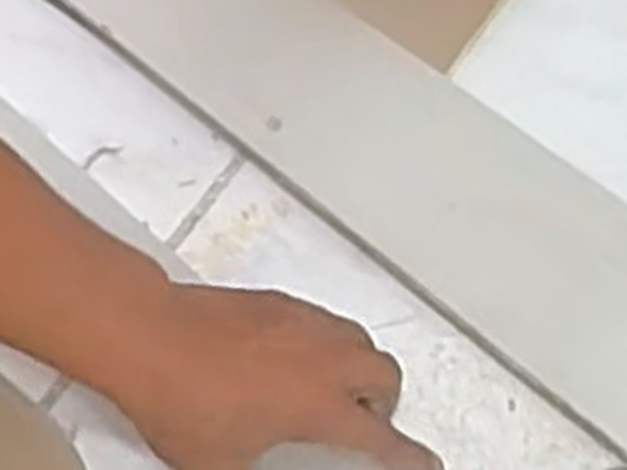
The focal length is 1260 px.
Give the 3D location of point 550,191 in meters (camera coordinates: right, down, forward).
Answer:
(0.124, -0.023, 0.657)

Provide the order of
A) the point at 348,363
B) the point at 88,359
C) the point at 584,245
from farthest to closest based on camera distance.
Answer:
the point at 584,245 > the point at 348,363 > the point at 88,359

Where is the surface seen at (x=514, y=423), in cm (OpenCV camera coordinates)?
(10.1, 9.5, 63.2)

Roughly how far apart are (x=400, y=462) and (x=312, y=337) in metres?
0.07

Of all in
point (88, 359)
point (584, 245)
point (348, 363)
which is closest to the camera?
point (88, 359)

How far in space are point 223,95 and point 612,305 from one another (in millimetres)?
232

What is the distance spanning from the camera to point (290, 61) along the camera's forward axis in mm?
676

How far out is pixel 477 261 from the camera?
2.129 ft

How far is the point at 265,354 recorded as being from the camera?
547 millimetres

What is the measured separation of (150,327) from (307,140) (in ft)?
0.62

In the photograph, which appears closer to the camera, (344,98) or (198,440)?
(198,440)

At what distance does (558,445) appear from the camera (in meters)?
0.63

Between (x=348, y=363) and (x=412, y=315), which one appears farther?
(x=412, y=315)

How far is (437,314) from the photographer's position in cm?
65.0

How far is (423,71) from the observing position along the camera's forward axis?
0.68m

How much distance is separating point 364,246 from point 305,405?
129 mm

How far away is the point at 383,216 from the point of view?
655mm

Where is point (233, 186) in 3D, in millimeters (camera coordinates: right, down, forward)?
(-43, -26, 678)

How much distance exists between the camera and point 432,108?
0.67 meters

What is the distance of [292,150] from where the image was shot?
66.4 cm

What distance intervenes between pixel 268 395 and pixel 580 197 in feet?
0.70

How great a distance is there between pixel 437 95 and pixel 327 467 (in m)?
0.21
